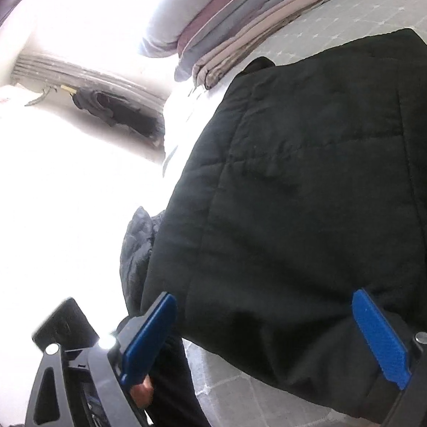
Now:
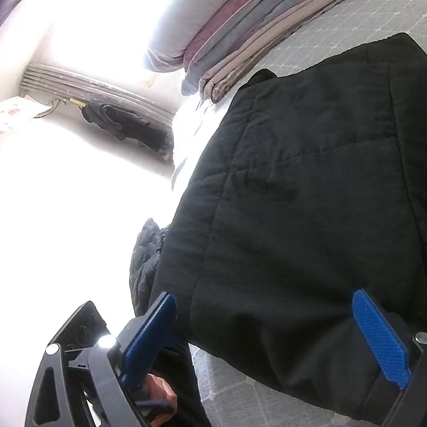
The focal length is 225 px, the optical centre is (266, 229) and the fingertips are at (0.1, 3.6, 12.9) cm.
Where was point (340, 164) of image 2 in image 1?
[344, 160]
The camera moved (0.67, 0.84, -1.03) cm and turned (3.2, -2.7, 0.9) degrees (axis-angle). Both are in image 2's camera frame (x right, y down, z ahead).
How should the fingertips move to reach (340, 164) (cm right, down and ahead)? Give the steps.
In image 1: (344, 160)
Lens distortion: small
With the camera's turn undone = (344, 160) rotated by (-3.2, 2.7, -0.9) degrees = (354, 171)
Parallax in x = 354 − 340 = 14 px
Pixels from centre = 354 − 266 = 88 px
Depth = (focal length × move right − pixels from centre × move ahead) ÷ parallax = (225 × 0.67 − 88 × (-1.03)) ÷ 14 = (150.75 − (-90.64)) ÷ 14 = 241.39 ÷ 14 = 17.2 cm
Right of the camera ≈ 6.0 cm
Down from the camera ≈ -5.4 cm
Offset = (right, down, depth) − fingertips = (6.0, -5.4, 17.2) − (0.1, 3.6, 12.9) = (5.9, -9.0, 4.3) cm
Between the fingers? no
